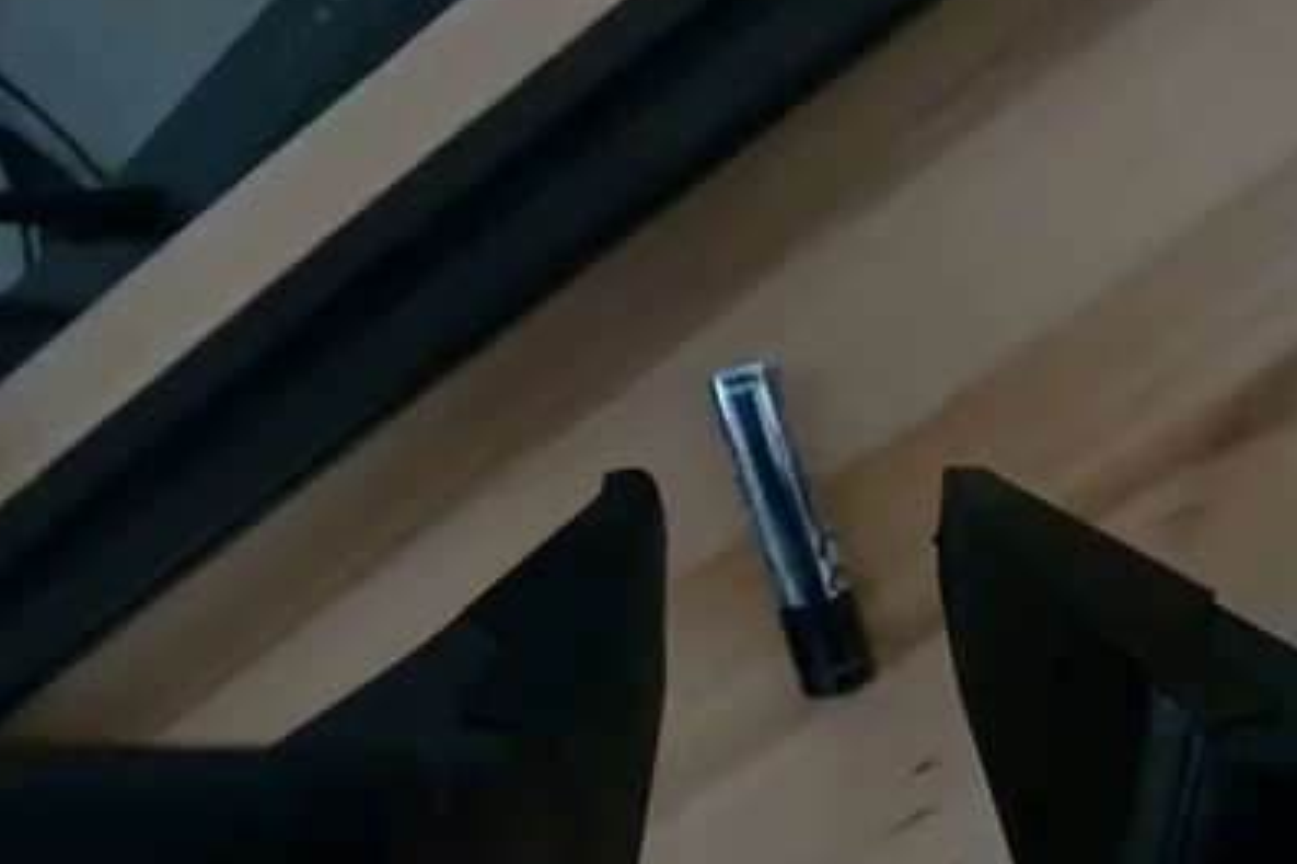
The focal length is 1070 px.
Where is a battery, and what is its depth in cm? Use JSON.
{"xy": [806, 573], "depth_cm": 13.7}
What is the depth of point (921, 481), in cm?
13.8
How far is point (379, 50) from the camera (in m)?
0.512
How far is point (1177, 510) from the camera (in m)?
0.133
